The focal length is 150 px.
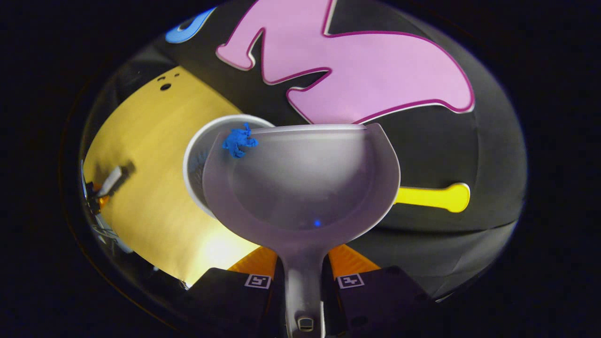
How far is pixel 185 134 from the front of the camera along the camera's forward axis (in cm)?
33.4

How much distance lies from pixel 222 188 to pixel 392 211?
24.14 inches

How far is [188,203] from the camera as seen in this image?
313 mm

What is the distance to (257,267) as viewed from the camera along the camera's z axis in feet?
0.276

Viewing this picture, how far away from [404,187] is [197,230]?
22.15 inches

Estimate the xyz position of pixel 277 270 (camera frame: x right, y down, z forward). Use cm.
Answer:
(-1.7, 7.6, 8.2)

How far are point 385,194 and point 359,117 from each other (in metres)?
0.149

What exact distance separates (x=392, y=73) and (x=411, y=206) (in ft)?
1.607

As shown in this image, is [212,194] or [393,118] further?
[393,118]

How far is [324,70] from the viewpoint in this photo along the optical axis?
0.161m

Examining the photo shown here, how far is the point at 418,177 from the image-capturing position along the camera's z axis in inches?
9.87

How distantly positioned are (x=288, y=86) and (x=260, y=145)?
0.141m

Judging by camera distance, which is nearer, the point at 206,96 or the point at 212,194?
the point at 212,194

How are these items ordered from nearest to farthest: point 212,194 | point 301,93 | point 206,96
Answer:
1. point 212,194
2. point 301,93
3. point 206,96

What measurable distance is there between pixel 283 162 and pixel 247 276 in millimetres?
137

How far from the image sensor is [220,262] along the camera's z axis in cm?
32.1

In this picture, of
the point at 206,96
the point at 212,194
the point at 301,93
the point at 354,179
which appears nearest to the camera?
the point at 212,194

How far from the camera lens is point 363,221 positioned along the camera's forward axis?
0.407 feet

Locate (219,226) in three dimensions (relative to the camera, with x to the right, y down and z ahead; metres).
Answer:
(-0.230, 0.169, 0.351)

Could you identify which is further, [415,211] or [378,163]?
[415,211]

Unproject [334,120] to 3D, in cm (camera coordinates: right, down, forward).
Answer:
(5.8, -10.5, 24.6)

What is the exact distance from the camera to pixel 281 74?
19.9cm

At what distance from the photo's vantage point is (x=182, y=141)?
0.326 m
